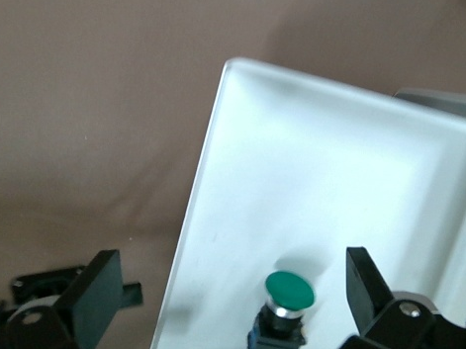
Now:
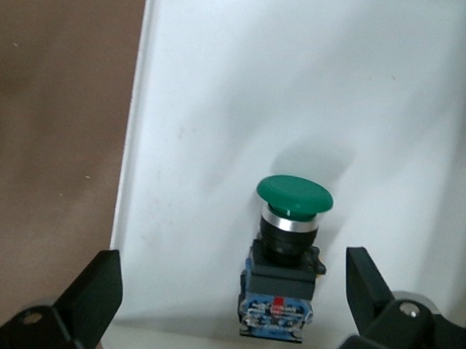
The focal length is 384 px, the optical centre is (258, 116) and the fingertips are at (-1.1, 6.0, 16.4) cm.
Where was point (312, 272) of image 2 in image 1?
[297, 343]
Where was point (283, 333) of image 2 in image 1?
out of view
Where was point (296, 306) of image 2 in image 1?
out of view
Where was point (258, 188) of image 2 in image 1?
[265, 284]
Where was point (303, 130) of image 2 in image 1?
[299, 241]
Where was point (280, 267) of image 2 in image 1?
[276, 338]
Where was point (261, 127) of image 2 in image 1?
[271, 237]
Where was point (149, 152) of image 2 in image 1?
[192, 248]
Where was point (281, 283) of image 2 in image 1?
out of view
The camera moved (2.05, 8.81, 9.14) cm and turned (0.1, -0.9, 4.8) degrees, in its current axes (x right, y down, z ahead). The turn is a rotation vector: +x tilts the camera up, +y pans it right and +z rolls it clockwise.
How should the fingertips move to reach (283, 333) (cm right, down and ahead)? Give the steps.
In image 1: out of view, so can't triangulate
Depth ≈ 20.1 cm
Right of the camera = (x - centre x) × depth / focal length = (283 - 258) × 20.1 / 384 = 1.3 cm
Down from the camera = (y - centre y) × depth / focal length = (333 - 116) × 20.1 / 384 = 11.4 cm
Offset = (right, down, depth) - fingertips = (1.3, 11.4, 20.1) - (-1.1, 6.0, 16.4) = (2.4, 5.4, 3.7) cm
Between the fingers? no
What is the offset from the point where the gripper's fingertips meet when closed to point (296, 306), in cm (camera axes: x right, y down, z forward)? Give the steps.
In image 1: out of view, so can't triangulate
Depth ≈ 19.3 cm
Right of the camera ≈ 1.9 cm
Down from the camera ≈ 9.7 cm
Offset = (right, down, depth) - fingertips = (1.9, 9.7, 19.3) - (-1.1, 6.0, 16.4) = (3.0, 3.7, 2.9) cm
Between the fingers? no
